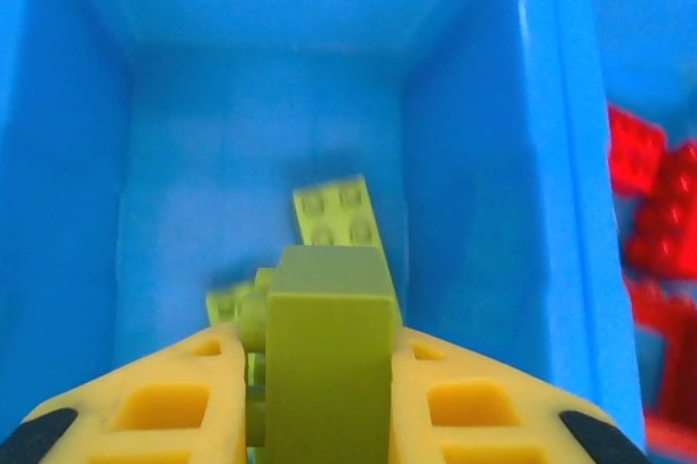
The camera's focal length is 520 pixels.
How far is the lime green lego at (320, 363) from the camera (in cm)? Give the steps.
Actual size ≈ 1.7 cm
Opposite edges: (267, 363), (389, 363)
Apparent size = 389 - 267 = 122 px
Depth = focal length · actual size / apparent size = 520 · 1.7 / 122 = 7.2 cm
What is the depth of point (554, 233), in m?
0.129
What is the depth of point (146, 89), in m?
0.236
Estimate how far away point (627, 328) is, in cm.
12.6
